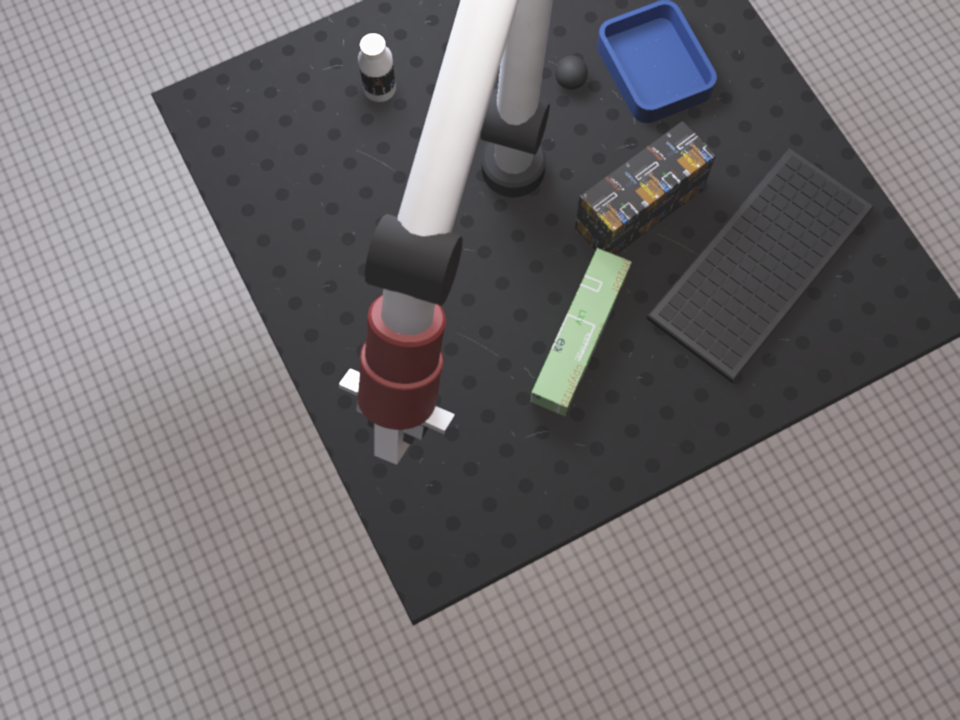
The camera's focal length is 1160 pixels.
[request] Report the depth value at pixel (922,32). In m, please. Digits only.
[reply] 2.41
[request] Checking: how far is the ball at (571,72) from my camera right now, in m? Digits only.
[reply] 1.50
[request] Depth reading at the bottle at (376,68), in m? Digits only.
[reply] 1.47
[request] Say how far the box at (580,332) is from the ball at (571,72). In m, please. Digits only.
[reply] 0.36
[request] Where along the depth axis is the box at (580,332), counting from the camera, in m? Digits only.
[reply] 1.39
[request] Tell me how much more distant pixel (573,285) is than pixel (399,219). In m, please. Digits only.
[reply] 0.46
